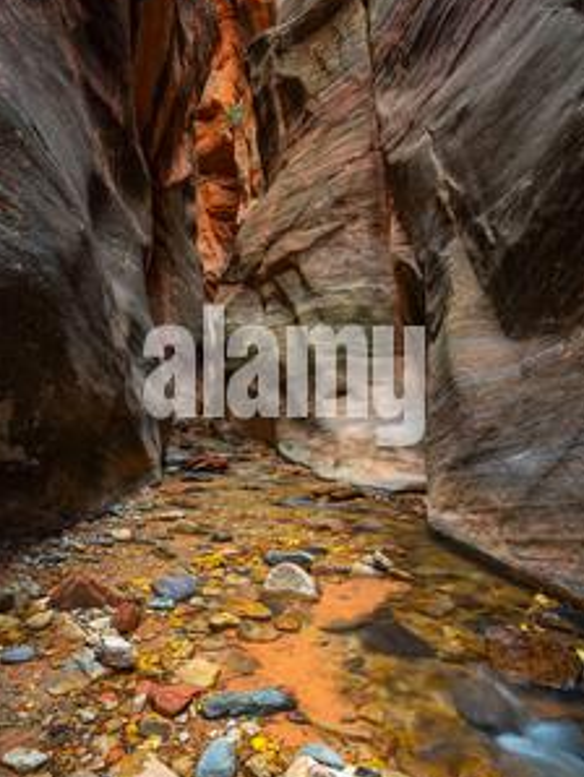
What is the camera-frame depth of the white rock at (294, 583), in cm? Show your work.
Opposite edges: (263, 583), (318, 591)
Actual size across the line of sight ≈ 35.0 cm
Size in pixels = sqrt((318 - 263)^2 + (591 - 583)^2) = 56 px
Focal length ≈ 570 px
Depth = focal length * actual size / size in pixels = 570 * 35.0 / 56 = 356.2 cm
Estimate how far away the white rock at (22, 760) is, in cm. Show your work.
Opposite edges: (1, 759), (49, 759)
Actual size across the line of sight ≈ 16.1 cm
Size in pixels = 49 - 1 = 48 px
Depth = focal length * actual size / size in pixels = 570 * 16.1 / 48 = 191.2 cm
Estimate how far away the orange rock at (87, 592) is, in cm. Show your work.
Opposite edges: (50, 601), (122, 597)
Actual size across the line of sight ≈ 38.3 cm
Size in pixels = sqrt((122 - 50)^2 + (601 - 597)^2) = 72 px
Depth = focal length * actual size / size in pixels = 570 * 38.3 / 72 = 303.2 cm
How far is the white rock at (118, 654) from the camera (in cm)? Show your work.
Opposite edges: (95, 653), (135, 653)
Actual size across the line of sight ≈ 18.0 cm
Size in pixels = 135 - 95 = 40 px
Depth = focal length * actual size / size in pixels = 570 * 18.0 / 40 = 256.5 cm
